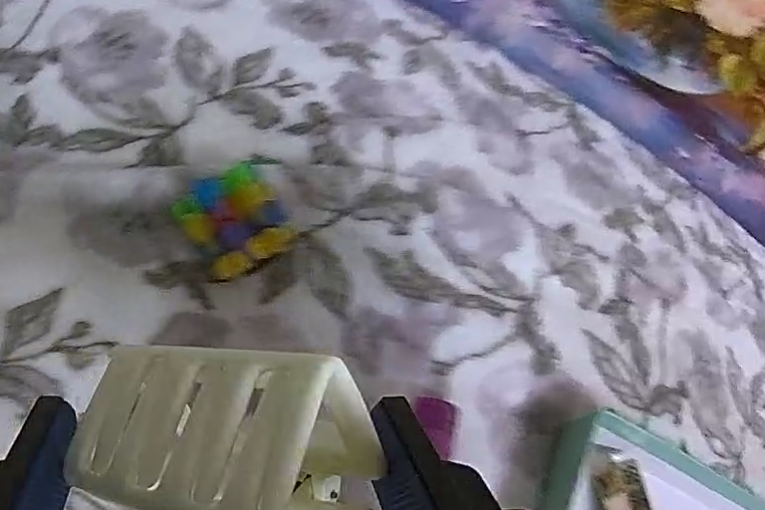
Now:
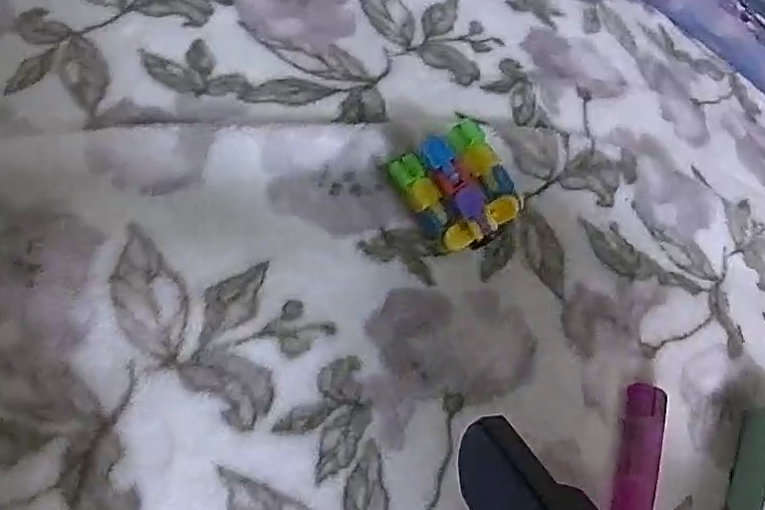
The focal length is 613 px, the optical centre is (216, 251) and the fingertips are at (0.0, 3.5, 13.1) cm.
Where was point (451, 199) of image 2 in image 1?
[220, 232]
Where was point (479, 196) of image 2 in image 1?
[244, 230]
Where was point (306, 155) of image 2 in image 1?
[102, 197]
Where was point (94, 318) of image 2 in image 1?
out of view
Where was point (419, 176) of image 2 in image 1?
[195, 213]
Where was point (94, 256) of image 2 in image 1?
out of view
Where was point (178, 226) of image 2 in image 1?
out of view
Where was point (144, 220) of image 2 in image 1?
out of view
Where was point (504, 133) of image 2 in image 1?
[293, 172]
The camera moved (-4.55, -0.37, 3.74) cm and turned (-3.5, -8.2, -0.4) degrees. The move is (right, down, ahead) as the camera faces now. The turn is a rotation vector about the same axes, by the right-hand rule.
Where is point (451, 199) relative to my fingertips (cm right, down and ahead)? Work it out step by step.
Match in image 1: (220, 232)
Lens distortion: too large to triangulate
Estimated depth ≈ 20.0 cm
Right of the camera ≈ 8.1 cm
Down from the camera ≈ -1.8 cm
Offset = (right, down, depth) − fingertips = (8.1, -1.8, 20.0) − (0.0, 3.5, 13.1) = (8.1, -5.3, 6.9) cm
Would closing now pinch that exact spot? no
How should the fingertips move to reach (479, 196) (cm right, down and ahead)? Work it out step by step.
Match in image 1: (244, 230)
Lens distortion: too large to triangulate
Estimated depth ≈ 19.7 cm
Right of the camera ≈ 9.1 cm
Down from the camera ≈ -1.9 cm
Offset = (right, down, depth) − fingertips = (9.1, -1.9, 19.7) − (0.0, 3.5, 13.1) = (9.1, -5.4, 6.6) cm
Would closing now pinch that exact spot? no
